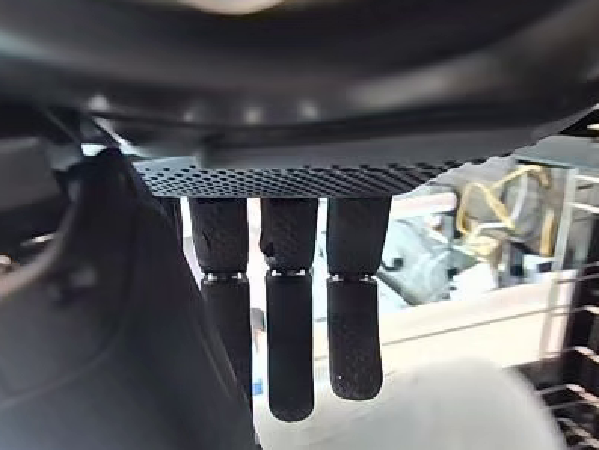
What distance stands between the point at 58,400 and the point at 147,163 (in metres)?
0.044

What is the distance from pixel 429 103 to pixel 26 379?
0.055m

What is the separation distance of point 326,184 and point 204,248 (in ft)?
0.183

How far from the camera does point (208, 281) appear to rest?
0.143 metres

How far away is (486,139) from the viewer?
0.063 m

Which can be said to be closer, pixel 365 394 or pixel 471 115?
pixel 471 115

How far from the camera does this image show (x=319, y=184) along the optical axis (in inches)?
3.94

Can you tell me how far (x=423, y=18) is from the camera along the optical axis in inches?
1.91

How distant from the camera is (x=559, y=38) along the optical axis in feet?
0.174

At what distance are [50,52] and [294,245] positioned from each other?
108 millimetres

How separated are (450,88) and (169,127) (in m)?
0.033

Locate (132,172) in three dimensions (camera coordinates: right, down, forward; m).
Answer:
(-0.022, -0.007, 0.060)

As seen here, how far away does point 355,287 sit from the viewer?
0.494ft

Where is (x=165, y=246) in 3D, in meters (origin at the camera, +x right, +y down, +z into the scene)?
(-0.018, 0.003, 0.061)

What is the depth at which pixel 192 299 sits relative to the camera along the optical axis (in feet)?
0.211

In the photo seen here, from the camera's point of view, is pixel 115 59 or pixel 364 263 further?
pixel 364 263

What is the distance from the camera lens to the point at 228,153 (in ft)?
0.198

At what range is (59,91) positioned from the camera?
0.155 ft

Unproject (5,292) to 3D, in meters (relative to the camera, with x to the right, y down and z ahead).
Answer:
(-0.030, 0.007, 0.044)

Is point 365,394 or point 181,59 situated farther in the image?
point 365,394
